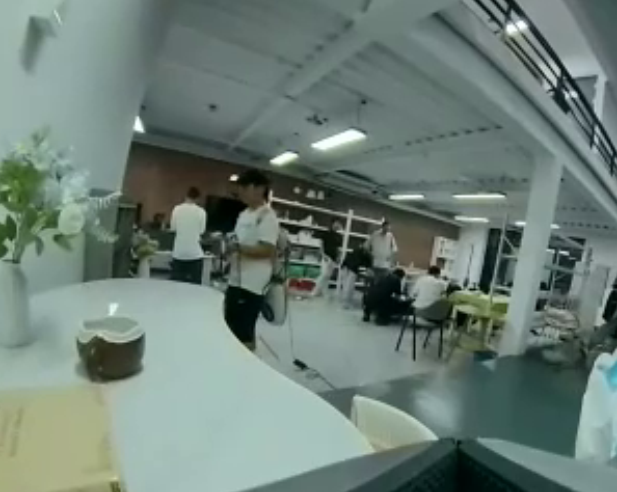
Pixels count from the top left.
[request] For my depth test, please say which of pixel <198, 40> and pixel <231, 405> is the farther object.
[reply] pixel <198, 40>
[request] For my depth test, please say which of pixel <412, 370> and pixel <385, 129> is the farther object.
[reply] pixel <385, 129>
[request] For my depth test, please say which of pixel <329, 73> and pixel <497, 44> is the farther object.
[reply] pixel <329, 73>
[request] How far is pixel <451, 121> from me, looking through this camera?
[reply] approx. 10.9ft
